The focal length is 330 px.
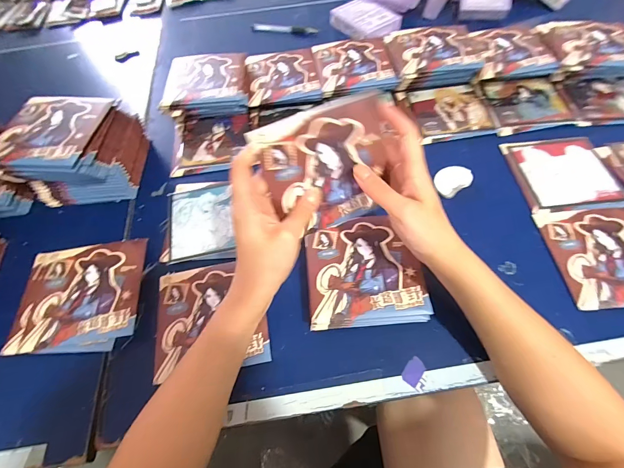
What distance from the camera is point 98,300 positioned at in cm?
35.7

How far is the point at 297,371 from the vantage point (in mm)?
327

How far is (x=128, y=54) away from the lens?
63.1 centimetres

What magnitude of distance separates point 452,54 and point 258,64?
1.005 feet

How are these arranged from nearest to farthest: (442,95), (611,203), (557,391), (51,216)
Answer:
(557,391) < (611,203) < (51,216) < (442,95)

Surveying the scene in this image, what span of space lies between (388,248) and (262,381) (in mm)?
188

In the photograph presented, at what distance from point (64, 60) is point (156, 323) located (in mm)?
647

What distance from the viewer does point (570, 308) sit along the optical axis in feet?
1.109

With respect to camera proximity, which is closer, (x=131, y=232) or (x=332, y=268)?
(x=332, y=268)

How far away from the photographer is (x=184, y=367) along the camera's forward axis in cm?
27.8

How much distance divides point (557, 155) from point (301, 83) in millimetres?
376

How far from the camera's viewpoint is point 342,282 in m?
0.340

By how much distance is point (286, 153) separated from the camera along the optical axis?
11.27 inches

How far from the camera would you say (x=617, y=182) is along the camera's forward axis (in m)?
0.412

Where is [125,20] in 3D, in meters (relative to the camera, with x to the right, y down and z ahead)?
(-0.420, -0.481, 0.735)

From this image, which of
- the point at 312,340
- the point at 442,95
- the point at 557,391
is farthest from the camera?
the point at 442,95

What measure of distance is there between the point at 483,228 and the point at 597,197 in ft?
0.486

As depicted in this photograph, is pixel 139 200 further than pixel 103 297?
Yes

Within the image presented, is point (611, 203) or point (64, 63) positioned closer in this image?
point (611, 203)

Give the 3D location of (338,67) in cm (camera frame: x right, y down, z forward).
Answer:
(4.2, -26.3, 51.6)

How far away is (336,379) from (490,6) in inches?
28.09

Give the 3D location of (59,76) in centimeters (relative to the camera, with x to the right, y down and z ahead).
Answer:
(-49.4, -30.8, 63.8)

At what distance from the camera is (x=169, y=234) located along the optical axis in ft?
1.349
